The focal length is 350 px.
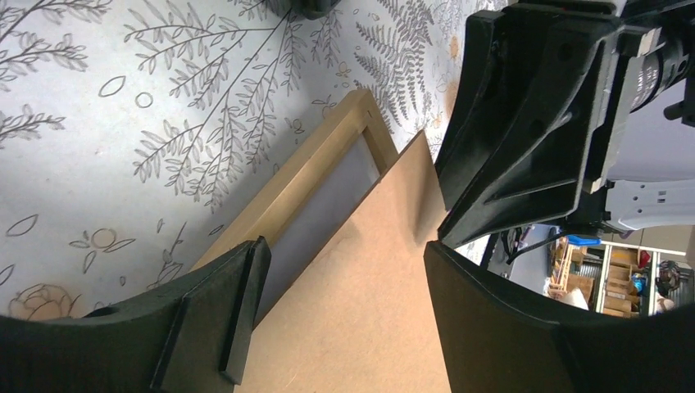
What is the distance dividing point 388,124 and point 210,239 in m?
0.167

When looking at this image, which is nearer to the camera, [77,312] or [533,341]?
[533,341]

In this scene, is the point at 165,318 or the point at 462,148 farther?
the point at 462,148

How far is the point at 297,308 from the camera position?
0.150 meters

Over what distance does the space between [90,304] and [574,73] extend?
0.211 metres

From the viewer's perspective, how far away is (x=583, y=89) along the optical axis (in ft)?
0.506

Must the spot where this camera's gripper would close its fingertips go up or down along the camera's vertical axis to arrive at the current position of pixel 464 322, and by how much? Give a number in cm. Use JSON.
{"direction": "down", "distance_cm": 1.7}

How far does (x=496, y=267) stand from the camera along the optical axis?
544mm

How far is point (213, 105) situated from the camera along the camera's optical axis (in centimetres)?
16.1

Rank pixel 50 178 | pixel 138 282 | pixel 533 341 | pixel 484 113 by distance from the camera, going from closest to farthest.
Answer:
pixel 533 341
pixel 50 178
pixel 138 282
pixel 484 113

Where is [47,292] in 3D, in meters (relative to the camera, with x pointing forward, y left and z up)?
(0.120, 0.104, -0.032)

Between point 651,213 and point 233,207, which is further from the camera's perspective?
point 651,213

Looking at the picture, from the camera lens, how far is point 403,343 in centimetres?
21.1

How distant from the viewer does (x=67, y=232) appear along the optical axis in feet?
0.402

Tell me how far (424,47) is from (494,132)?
144 millimetres

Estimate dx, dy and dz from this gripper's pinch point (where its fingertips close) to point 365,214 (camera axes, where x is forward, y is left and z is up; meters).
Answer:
(0.019, -0.010, 0.012)

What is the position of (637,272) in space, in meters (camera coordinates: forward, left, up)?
(3.515, -2.906, -0.726)

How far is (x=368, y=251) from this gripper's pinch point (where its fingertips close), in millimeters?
28

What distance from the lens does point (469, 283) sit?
9.8 centimetres

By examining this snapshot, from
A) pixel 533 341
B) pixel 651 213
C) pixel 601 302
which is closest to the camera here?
pixel 533 341

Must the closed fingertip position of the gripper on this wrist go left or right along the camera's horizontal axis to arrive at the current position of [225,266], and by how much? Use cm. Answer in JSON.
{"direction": "left", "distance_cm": 3.6}

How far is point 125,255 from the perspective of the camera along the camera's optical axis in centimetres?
13.8

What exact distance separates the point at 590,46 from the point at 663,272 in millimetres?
4595

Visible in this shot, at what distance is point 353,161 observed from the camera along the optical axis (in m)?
0.206

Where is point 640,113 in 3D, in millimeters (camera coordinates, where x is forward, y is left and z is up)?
(713, -597, 178)

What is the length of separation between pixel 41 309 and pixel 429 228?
177 mm

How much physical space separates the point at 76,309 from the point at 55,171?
0.050 m
